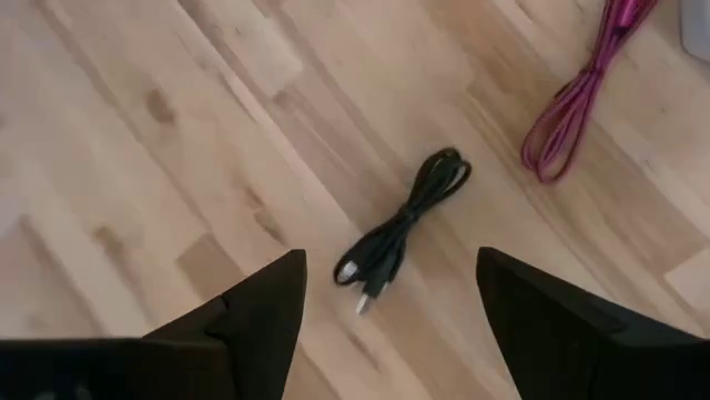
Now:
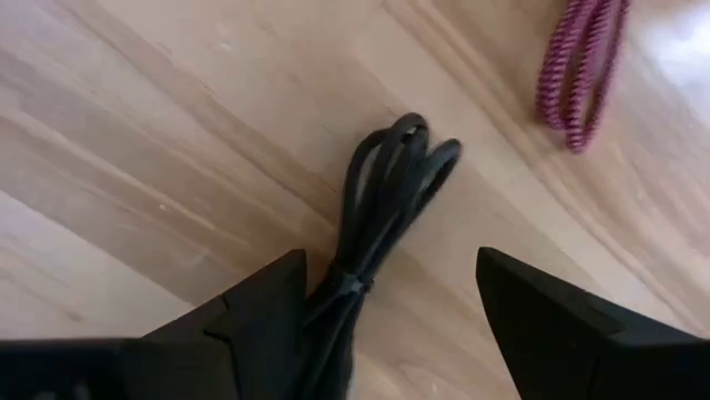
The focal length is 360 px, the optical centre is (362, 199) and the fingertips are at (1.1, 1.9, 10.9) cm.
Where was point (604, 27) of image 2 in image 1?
[571, 119]
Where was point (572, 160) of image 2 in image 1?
[550, 190]
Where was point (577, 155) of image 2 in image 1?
[553, 188]
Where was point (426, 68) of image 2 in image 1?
[470, 132]
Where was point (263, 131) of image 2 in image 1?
[382, 136]
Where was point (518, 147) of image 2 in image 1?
[516, 178]
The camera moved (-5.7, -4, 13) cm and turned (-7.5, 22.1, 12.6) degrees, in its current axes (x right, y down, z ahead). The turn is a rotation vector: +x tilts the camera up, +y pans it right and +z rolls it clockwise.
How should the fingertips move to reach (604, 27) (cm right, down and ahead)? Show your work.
Match in image 1: (571, 119)
Lens distortion: small
Without the rotation = (571, 119) rotated by (7.5, -22.1, -12.6) degrees = (394, 54)
Shift in x = 394 - 604 = -210 px
Pixels from centre = 394 - 362 = 32 px
Depth = (focal length × move right - pixels from centre × move ahead) / shift = (360 × (-5.7) - 32 × 13) / (-210) = (-2052 - 416) / (-210) = -2468 / (-210) = 11.8 cm
Right of the camera = (x - centre x) × depth / focal length = (604 - 362) × 11.8 / 360 = 7.9 cm
Down from the camera = (y - centre y) × depth / focal length = (27 - 199) × 11.8 / 360 = -5.6 cm
From the fingertips = (right, down, depth) - fingertips = (7.9, -5.6, 11.8) - (1.1, 1.9, 10.9) = (6.8, -7.5, 0.9) cm
Is that point where the fingertips would close? no
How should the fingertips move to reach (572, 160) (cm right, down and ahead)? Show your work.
Match in image 1: (550, 190)
Lens distortion: small
Without the rotation = (550, 190) rotated by (7.5, -22.1, -12.6) degrees = (388, 123)
Shift in x = 388 - 572 = -184 px
Pixels from centre = 388 - 362 = 26 px
Depth = (focal length × move right - pixels from centre × move ahead) / shift = (360 × (-5.7) - 26 × 13) / (-184) = (-2052 - 338) / (-184) = -2390 / (-184) = 13.0 cm
Right of the camera = (x - centre x) × depth / focal length = (572 - 362) × 13.0 / 360 = 7.6 cm
Down from the camera = (y - centre y) × depth / focal length = (160 - 199) × 13.0 / 360 = -1.4 cm
From the fingertips = (right, down, depth) - fingertips = (7.6, -1.4, 13.0) - (1.1, 1.9, 10.9) = (6.5, -3.3, 2.1) cm
Is that point where the fingertips would close? no
